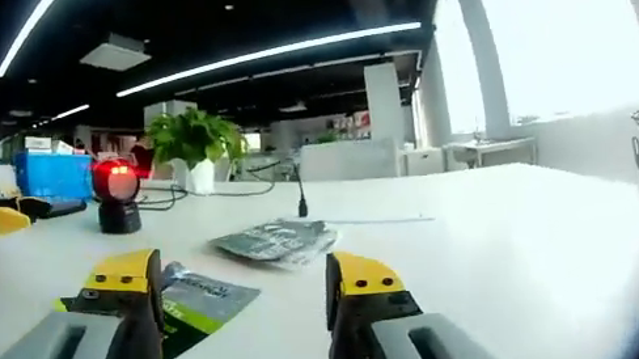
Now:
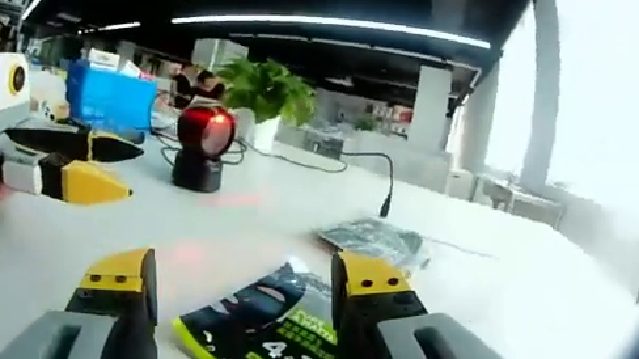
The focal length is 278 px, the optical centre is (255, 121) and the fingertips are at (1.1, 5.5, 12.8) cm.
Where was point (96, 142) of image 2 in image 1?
[22, 202]
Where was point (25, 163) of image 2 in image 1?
out of view
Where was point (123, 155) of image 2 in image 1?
[43, 210]
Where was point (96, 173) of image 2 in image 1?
[14, 213]
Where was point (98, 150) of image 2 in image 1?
[25, 207]
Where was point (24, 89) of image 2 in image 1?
out of view
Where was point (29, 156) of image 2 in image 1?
out of view
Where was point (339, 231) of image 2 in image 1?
[234, 236]
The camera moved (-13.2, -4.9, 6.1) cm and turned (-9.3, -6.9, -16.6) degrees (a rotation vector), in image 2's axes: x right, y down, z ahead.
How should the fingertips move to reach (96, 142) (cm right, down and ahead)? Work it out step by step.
Match in image 1: (22, 202)
Lens distortion: noticeable, but triangulation still works here
Corrected for the turn = (22, 202) rotated by (9.3, 6.9, 16.6) degrees = (71, 93)
Shift in y = 93 - 142 = -49 px
Pixels from centre = 93 - 121 = -28 px
Depth = (focal length * move down - pixels from centre * move ahead) / shift = (278 * (-4.9) - (-28) * 6.1) / (-49) = (-1362.2 - (-170.8)) / (-49) = -1191.4 / (-49) = 24.3 cm
Right of the camera: about -15.9 cm
Down from the camera: about 2.1 cm
Offset = (right, down, depth) - fingertips = (-15.9, 2.1, 24.3) - (1.1, 5.5, 12.8) = (-17.0, -3.4, 11.5) cm
Between the fingers? no
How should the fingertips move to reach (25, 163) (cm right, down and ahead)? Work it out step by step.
Match in image 1: out of view, so can't triangulate
Depth: about 13.4 cm
Right of the camera: about -15.1 cm
Down from the camera: about 2.8 cm
Offset = (right, down, depth) - fingertips = (-15.1, 2.8, 13.4) - (1.1, 5.5, 12.8) = (-16.2, -2.7, 0.6) cm
Between the fingers? no
